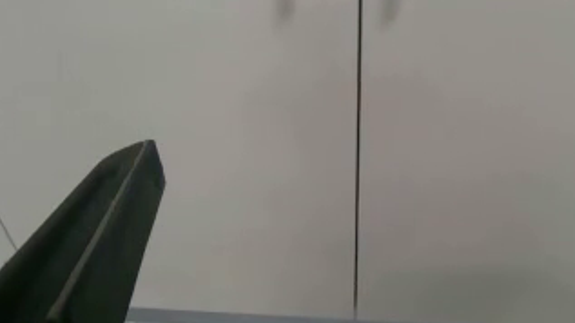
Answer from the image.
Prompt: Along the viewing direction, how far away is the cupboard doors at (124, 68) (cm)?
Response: 50.1 centimetres

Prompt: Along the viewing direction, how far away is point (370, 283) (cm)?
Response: 64.6 centimetres

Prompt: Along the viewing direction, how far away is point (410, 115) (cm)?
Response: 49.3 centimetres

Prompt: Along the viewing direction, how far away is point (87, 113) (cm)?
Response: 53.7 centimetres

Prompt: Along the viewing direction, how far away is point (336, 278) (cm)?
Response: 64.6 centimetres

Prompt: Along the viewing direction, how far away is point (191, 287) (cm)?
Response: 68.6 centimetres

